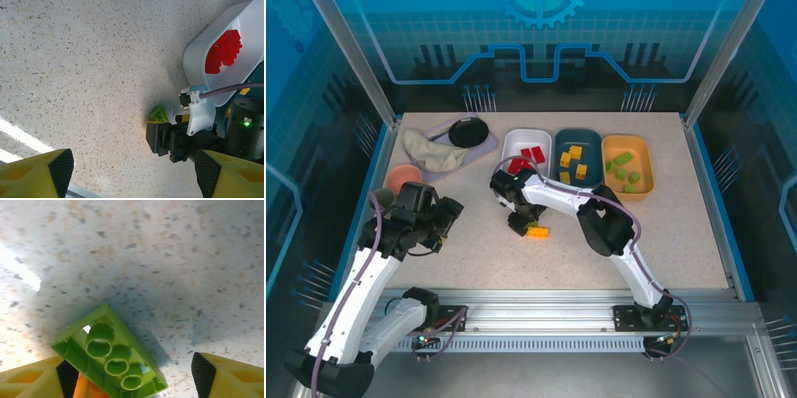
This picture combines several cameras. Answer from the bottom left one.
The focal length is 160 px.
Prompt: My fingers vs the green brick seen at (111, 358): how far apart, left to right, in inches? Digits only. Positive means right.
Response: -0.5

